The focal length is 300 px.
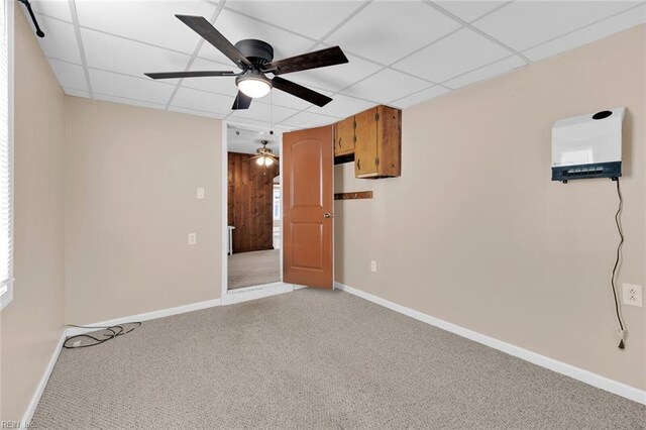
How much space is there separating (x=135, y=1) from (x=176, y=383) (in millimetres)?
2338

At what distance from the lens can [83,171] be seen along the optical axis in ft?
9.52

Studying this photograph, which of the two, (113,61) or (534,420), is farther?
(113,61)

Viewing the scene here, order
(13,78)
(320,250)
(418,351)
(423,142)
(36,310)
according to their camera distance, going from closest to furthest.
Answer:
(13,78), (36,310), (418,351), (423,142), (320,250)

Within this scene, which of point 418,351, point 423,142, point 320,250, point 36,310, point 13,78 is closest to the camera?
point 13,78

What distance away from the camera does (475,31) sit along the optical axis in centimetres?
186

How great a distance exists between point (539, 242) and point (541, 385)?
0.99 metres

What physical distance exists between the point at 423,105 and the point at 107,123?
3248mm

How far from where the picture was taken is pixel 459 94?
278 centimetres

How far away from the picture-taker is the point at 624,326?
6.20ft

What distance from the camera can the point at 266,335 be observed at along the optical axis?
2789 mm

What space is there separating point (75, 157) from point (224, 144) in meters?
1.48

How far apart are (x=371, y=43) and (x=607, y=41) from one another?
1.51m

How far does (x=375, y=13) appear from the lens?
1.71 meters

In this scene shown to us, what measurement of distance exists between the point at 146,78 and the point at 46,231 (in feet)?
4.64

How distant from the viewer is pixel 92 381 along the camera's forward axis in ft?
6.81

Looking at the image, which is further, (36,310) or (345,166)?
(345,166)

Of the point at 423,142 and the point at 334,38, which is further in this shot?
the point at 423,142

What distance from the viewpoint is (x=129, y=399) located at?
6.15ft

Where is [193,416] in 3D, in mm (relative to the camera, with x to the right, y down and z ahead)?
(-748, 1162, 1722)

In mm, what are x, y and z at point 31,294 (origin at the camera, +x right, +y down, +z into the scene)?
(-1789, 487, 1834)

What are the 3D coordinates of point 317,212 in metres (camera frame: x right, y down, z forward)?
(-0.08, -0.03, 4.10)

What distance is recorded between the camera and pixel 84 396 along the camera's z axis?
1.91 m
